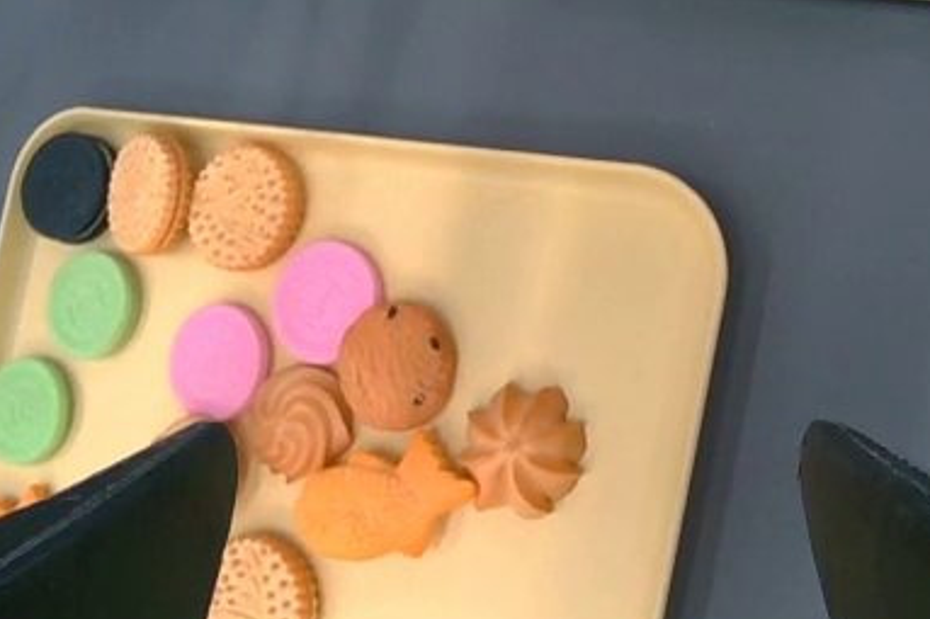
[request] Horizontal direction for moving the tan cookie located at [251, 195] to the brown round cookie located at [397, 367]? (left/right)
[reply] Right.
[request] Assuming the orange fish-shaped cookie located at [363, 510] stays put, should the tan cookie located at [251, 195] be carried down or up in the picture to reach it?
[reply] Down.
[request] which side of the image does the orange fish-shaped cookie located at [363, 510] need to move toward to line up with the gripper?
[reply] Right.
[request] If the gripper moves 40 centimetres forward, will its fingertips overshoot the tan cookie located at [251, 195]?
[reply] Yes.
